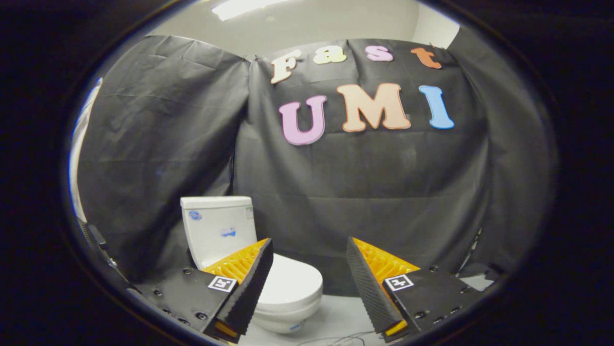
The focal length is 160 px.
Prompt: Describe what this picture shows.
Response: A fisheye view past two black and yellow gripper fingers shows a white toilet in front of a black cloth backdrop with colourful letters on it.

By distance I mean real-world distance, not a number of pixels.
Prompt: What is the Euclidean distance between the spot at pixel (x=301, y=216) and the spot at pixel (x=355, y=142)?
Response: 51 cm

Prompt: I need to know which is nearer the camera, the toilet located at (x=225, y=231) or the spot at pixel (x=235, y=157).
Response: The toilet located at (x=225, y=231)

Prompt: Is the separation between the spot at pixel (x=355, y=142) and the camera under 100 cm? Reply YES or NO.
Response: YES

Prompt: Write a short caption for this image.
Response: Robot gripper facing a white toilet

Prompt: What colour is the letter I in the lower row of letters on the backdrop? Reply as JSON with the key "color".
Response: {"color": "blue"}

